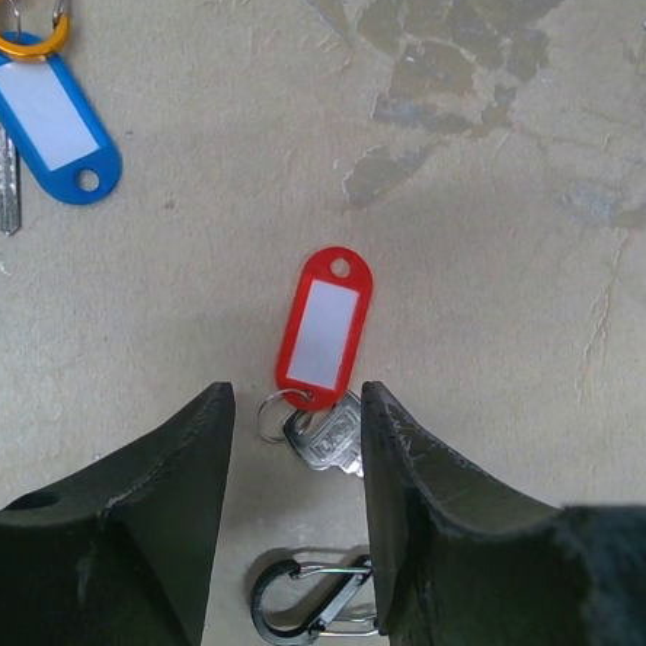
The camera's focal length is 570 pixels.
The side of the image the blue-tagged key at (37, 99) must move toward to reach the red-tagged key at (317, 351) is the right.
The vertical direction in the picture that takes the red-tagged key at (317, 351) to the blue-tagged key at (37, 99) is up.
